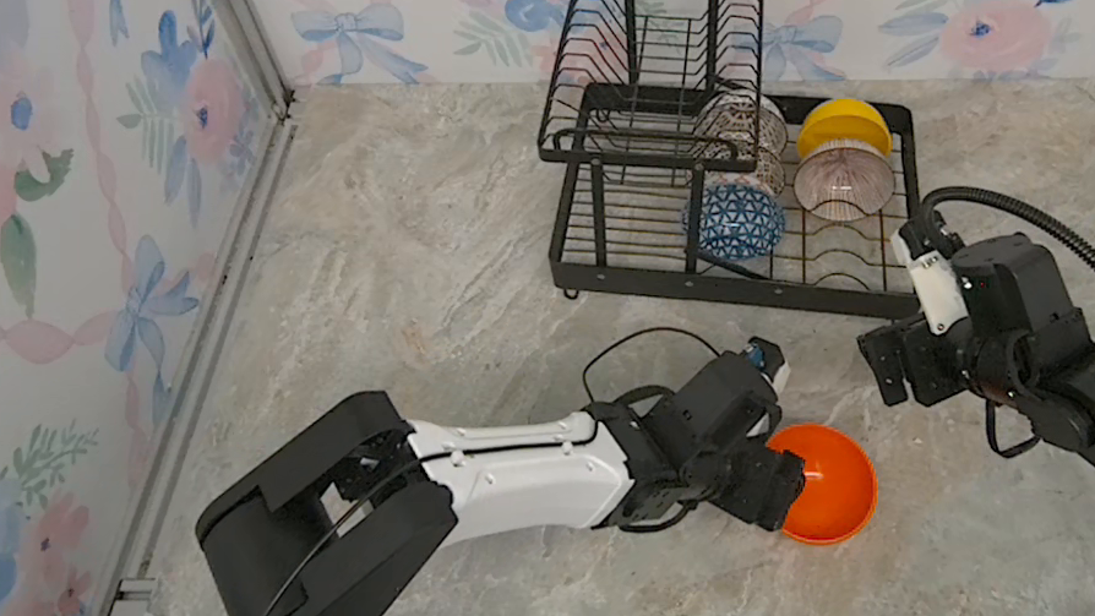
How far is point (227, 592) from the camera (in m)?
0.462
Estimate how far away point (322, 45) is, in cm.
120.7
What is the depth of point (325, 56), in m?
1.223
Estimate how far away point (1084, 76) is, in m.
1.250
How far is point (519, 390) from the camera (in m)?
0.959
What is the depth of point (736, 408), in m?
0.694
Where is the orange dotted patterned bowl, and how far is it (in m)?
(756, 161), 0.843 m
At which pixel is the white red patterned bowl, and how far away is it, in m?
(752, 135), 0.846 m
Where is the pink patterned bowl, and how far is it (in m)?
(844, 180), 1.098 m
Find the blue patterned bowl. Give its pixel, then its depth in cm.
(741, 223), 105.7 cm
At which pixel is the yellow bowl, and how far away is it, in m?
(838, 119), 1.073 m
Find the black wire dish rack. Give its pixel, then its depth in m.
(680, 178), 0.888 m
